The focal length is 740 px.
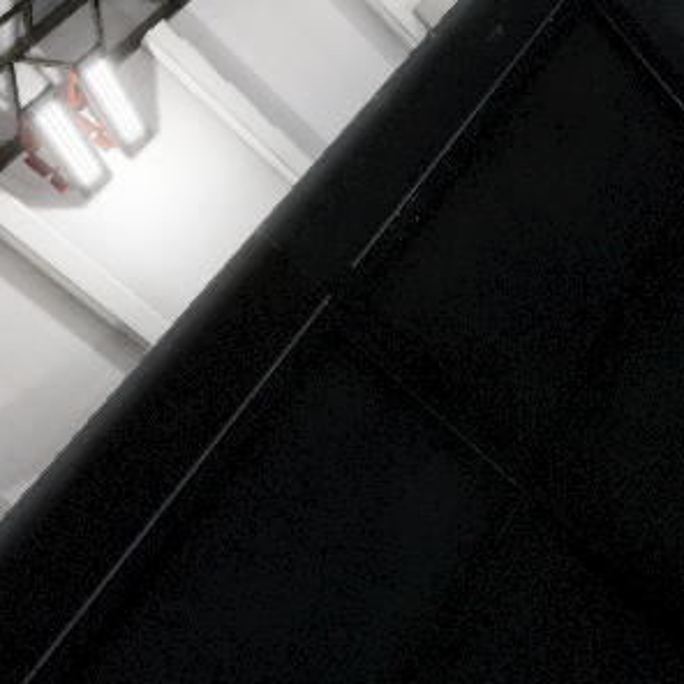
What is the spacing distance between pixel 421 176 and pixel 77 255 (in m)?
9.93

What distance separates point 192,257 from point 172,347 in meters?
10.6

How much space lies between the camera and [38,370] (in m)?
11.4

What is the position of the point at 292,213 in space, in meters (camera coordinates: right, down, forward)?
(-0.16, -0.42, 2.58)

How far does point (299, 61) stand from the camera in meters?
14.1

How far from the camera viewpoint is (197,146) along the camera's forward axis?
13.1m

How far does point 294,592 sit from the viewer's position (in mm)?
2365

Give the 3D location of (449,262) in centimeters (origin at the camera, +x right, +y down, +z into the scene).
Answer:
(42, -29, 284)

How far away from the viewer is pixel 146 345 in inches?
467

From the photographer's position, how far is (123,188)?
1247 centimetres

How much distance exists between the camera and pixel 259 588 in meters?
2.33

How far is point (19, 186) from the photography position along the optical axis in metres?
11.9

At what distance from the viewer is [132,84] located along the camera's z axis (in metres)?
12.9

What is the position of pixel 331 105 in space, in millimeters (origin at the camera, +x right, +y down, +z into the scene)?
(-120, -4306, 14227)

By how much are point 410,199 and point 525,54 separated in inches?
35.5

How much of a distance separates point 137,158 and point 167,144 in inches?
22.4
